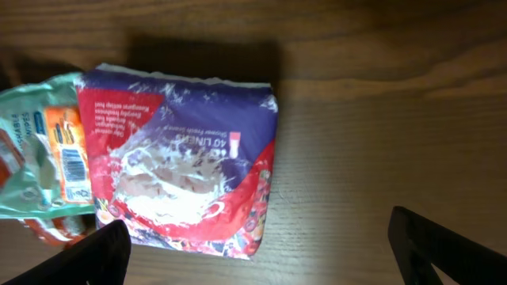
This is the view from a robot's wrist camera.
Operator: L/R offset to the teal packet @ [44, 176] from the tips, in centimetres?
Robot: 16.6 centimetres left
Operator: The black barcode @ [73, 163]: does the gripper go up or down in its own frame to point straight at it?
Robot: Down
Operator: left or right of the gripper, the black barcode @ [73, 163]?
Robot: Left
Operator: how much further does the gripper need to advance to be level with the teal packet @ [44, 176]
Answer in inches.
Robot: Around 4.0 inches
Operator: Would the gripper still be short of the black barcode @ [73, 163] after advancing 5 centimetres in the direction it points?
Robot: Yep
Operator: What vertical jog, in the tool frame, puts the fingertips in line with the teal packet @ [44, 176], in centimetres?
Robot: 4.0 centimetres down
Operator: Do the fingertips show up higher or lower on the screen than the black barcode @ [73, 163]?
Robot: Lower
